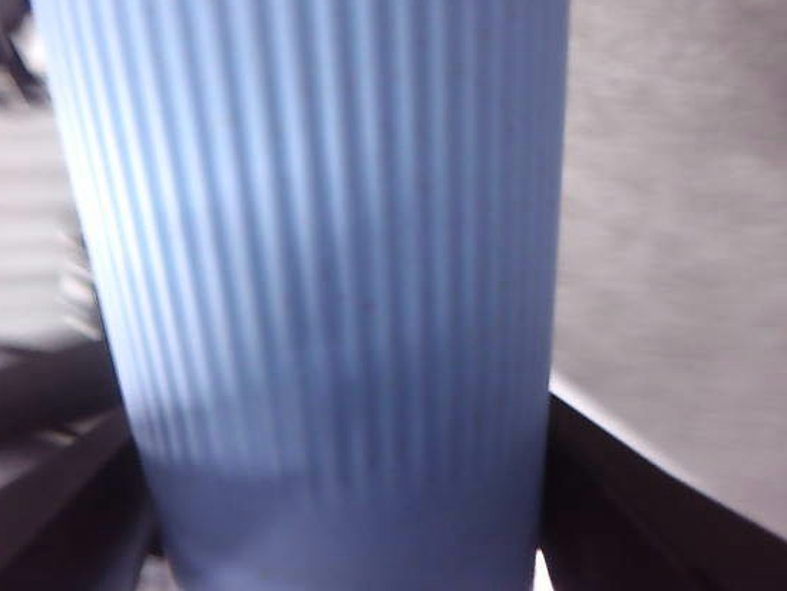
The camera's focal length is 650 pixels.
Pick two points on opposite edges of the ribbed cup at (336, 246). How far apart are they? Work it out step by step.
Real size: about 5.9 cm
Edge pixels: (86, 246), (555, 246)
Apparent size = 555 - 86 = 469 px
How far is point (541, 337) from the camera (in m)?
0.085
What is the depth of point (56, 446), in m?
0.293
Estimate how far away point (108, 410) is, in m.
0.315
